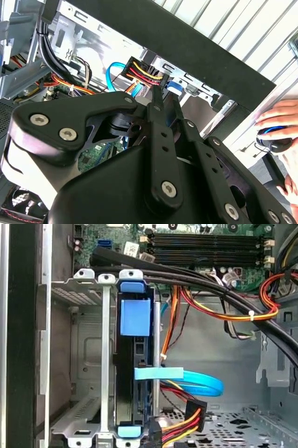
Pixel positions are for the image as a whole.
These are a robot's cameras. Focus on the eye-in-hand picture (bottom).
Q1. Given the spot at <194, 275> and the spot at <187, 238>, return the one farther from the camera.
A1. The spot at <187, 238>

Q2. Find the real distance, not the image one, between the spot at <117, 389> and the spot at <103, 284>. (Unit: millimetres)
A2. 78 mm

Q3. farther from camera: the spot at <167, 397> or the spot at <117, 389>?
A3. The spot at <167, 397>

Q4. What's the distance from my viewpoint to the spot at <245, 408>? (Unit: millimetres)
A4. 348 mm

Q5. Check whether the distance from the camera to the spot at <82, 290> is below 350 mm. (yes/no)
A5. Yes

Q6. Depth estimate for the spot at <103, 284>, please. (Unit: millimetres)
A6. 211 mm

